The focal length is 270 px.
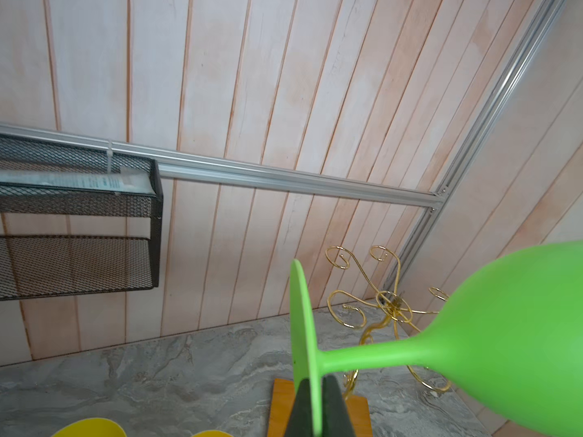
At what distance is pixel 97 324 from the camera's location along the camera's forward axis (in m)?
0.550

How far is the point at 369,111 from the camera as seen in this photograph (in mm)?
583

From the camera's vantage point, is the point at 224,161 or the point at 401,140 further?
the point at 401,140

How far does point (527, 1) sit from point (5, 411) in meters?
1.210

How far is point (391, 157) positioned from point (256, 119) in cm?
35.2

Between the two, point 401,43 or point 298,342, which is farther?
point 401,43

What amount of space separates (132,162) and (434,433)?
0.768m

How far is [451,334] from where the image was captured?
90mm

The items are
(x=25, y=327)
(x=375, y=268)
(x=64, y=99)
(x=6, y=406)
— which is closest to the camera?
(x=64, y=99)

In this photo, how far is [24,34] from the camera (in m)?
0.347

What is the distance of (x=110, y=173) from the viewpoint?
36.7 cm

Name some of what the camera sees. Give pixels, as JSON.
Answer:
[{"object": "wine glass rack", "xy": [389, 306]}]

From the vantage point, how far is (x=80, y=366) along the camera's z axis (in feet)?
1.696

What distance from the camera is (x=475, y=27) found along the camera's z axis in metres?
0.576

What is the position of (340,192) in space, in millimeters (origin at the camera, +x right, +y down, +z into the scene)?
(109, -51, 593)

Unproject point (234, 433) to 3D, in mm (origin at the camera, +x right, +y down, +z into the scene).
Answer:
(-100, 360, 480)

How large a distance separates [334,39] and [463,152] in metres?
0.492

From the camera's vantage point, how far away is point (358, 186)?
23.94 inches
